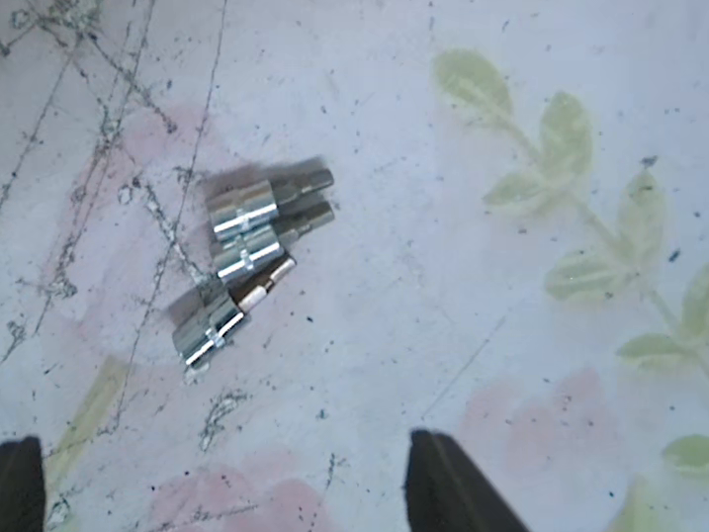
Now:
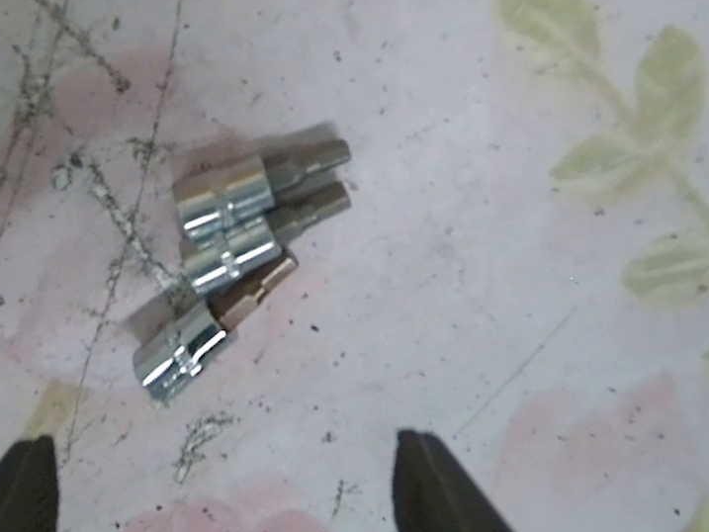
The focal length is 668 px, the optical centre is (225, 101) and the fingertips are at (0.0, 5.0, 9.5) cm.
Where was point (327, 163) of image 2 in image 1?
[317, 186]
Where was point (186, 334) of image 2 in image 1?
[212, 319]
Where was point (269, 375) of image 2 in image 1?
[275, 358]
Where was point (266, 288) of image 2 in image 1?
[273, 282]
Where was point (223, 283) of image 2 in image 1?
[242, 275]
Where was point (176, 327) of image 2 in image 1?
[205, 313]
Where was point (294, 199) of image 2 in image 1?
[293, 213]
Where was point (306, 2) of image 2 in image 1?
[301, 71]
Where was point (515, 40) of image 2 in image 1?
[450, 100]
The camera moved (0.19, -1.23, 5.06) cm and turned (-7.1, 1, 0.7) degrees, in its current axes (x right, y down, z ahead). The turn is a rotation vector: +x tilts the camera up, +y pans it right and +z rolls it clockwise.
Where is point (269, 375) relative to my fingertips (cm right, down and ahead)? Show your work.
Same point in image 1: (275, 358)
Lens distortion: small
Corrected for the turn = (275, 358) rotated by (7.1, -1, -0.7) degrees = (264, 266)
Parallax in y = 266 - 375 = -109 px
Pixels from centre = 266 - 101 = 165 px
Depth = (focal length * move down - pixels from centre * move ahead) / parallax = (668 * (-1.23) - 165 * 5.06) / (-109) = (-821.64 - 834.9) / (-109) = -1656.54 / (-109) = 15.2 cm
Right of the camera ≈ 1.0 cm
Down from the camera ≈ 5.8 cm
Offset = (right, down, depth) - fingertips = (1.0, 5.8, 15.2) - (0.0, 5.0, 9.5) = (1.0, 0.8, 5.7) cm
Would the fingertips close on that exact spot? no
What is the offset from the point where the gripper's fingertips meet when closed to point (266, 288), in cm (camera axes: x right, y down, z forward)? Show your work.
Same point in image 1: (273, 282)
Lens distortion: small
Corrected for the turn = (273, 282) rotated by (7.1, -1, -0.7) degrees = (262, 195)
Parallax in y = 195 - 288 = -93 px
Pixels from centre = 195 - 101 = 94 px
Depth = (focal length * move down - pixels from centre * move ahead) / parallax = (668 * (-1.23) - 94 * 5.06) / (-93) = (-821.64 - 475.64) / (-93) = -1297.28 / (-93) = 13.9 cm
Right of the camera ≈ 0.9 cm
Down from the camera ≈ 3.7 cm
Offset = (right, down, depth) - fingertips = (0.9, 3.7, 13.9) - (0.0, 5.0, 9.5) = (0.9, -1.3, 4.4) cm
Would the fingertips close on that exact spot? no
